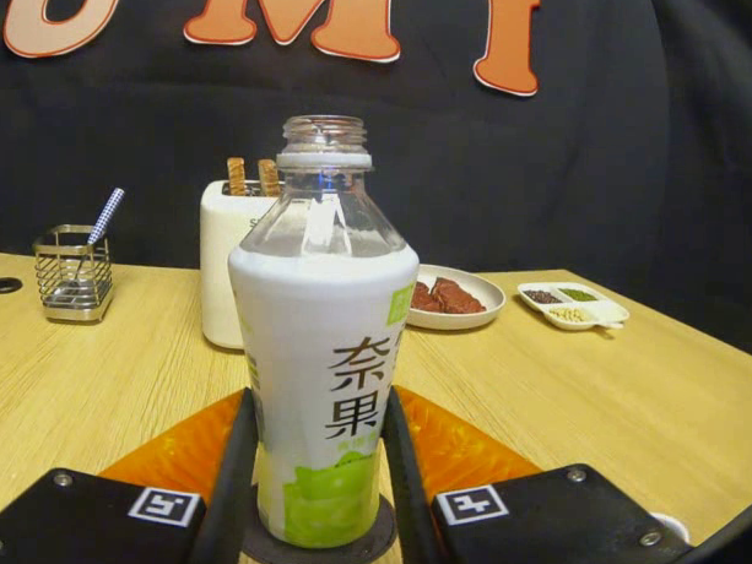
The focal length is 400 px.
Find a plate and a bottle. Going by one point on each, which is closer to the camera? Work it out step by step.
Plate: at (602, 308), depth ≈ 46.6 cm
Bottle: at (325, 265), depth ≈ 9.5 cm
Depths: 9.5 < 46.6
Answer: bottle
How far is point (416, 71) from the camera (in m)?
0.605
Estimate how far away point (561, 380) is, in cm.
31.8
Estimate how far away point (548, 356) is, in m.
0.368
